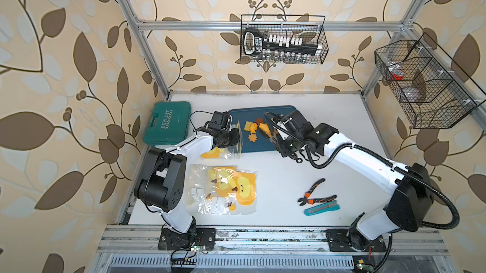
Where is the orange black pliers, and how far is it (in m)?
(306, 199), 0.839 m
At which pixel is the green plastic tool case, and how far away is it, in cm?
(169, 121), 103.6 cm
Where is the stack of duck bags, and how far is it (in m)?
(220, 190), 0.854 m
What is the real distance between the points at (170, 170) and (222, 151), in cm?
45.5
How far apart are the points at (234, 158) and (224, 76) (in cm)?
49.6
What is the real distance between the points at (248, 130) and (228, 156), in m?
0.186
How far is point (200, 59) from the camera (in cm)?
109.0
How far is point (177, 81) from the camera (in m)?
1.214
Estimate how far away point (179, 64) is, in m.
1.121
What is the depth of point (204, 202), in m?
0.814
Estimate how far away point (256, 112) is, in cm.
112.5
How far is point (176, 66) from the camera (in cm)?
112.5
